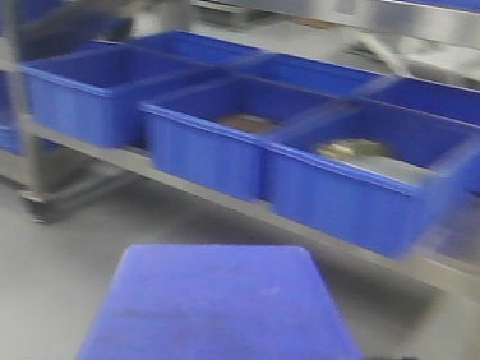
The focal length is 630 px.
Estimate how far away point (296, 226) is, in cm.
136.4
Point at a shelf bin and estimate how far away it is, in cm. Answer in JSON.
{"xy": [382, 213], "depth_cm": 122.9}
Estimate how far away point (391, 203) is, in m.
1.208
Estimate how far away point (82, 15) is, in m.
1.933
